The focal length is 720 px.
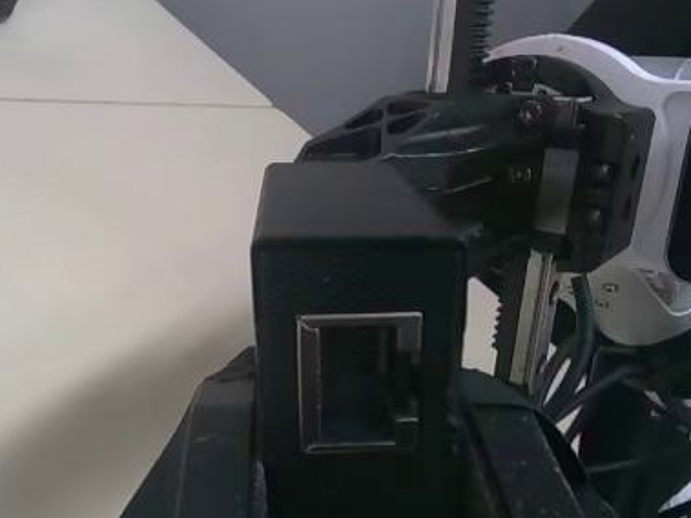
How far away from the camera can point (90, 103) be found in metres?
0.44

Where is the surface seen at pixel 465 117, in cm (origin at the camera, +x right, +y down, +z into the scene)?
(2.3, -2.7, 14.7)

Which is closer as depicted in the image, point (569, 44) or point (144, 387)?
point (569, 44)

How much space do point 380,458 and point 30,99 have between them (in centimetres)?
38.3

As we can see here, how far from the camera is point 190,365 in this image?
0.30 m

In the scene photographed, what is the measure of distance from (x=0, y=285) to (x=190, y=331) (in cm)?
8.7

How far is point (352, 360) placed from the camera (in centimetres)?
6.9

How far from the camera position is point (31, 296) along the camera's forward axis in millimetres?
268

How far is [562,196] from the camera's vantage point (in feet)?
0.51

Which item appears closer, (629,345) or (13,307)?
(13,307)

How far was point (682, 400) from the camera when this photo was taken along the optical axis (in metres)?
0.32

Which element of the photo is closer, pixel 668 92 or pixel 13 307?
pixel 668 92

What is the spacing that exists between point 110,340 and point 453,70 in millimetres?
180

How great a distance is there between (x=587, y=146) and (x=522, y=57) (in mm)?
36

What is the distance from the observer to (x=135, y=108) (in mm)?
479

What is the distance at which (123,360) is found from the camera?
10.78 inches

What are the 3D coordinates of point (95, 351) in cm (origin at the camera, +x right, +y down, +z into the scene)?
(-9.6, 3.5, 26.7)
